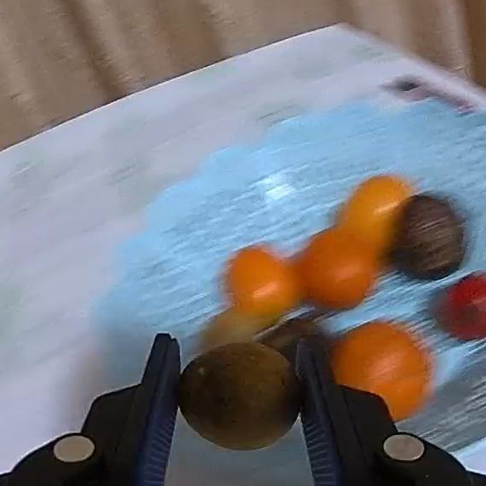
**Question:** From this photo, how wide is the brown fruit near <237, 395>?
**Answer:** 2.6 cm

